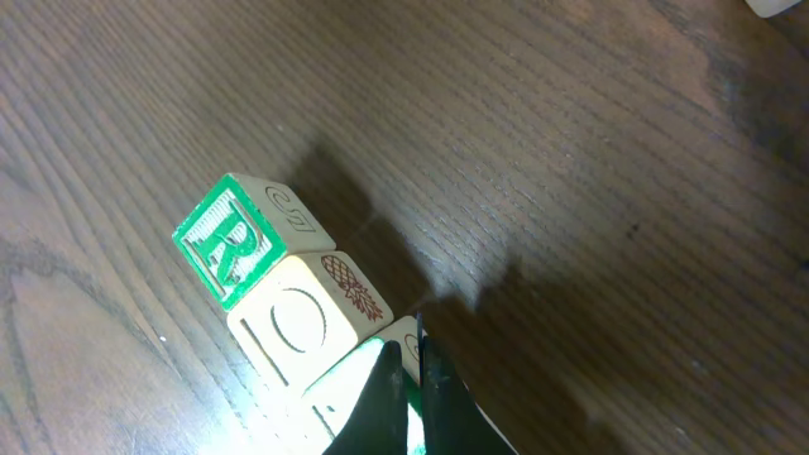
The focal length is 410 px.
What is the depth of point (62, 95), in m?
0.18
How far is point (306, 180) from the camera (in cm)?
14.2
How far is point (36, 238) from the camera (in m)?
0.18
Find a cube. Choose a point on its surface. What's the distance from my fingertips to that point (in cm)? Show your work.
Where the fingertips would meet: pixel (399, 376), depth ≈ 9.5 cm
Cube: pixel (250, 225), depth ≈ 11.2 cm
Forward = object depth − fingertip depth = 11.2 − 9.5 = 1.7 cm
Right of the fingertips ≈ -4.1 cm
Down from the fingertips ≈ -3.5 cm
Straight-line distance = √(forward² + right² + down²) = √(1.7² + (-4.1)² + (-3.5)²) = 5.7 cm
